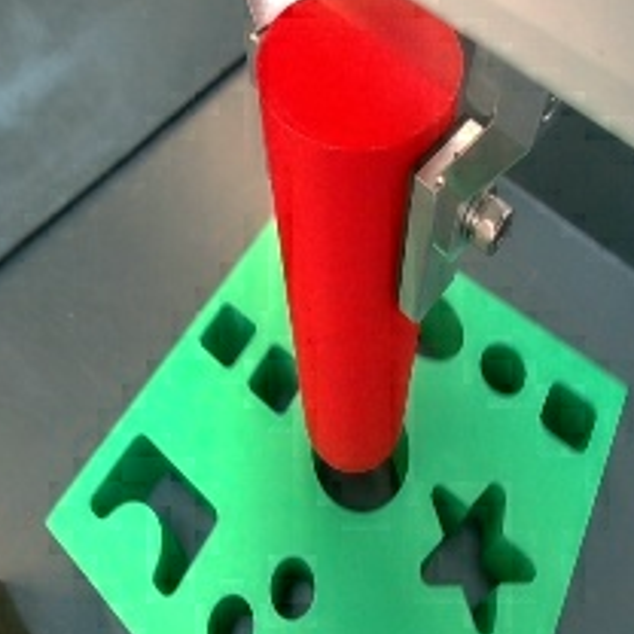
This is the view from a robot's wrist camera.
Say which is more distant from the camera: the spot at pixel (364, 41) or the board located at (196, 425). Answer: the board located at (196, 425)
